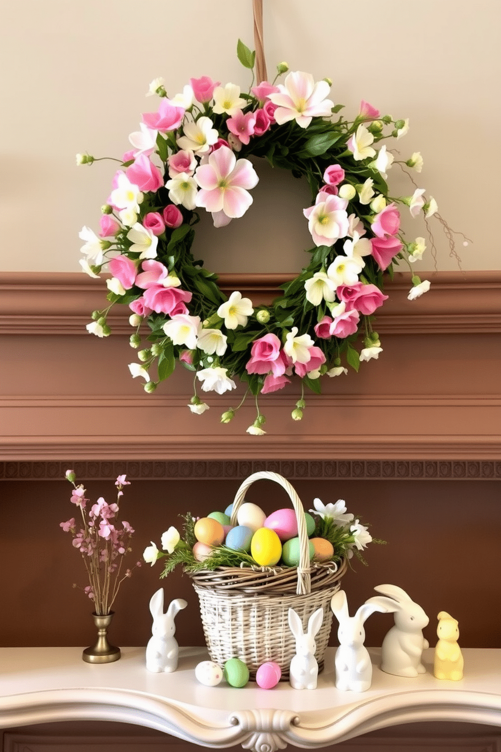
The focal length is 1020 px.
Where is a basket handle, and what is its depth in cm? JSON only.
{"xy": [300, 518], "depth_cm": 173.3}
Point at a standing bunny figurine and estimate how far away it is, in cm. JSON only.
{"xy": [354, 642], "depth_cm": 173.4}
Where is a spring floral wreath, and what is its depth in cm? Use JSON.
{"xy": [220, 187], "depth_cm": 181.1}
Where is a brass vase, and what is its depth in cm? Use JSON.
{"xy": [101, 643], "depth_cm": 188.5}
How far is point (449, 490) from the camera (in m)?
2.043
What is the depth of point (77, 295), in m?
1.865
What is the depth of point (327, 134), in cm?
184.5
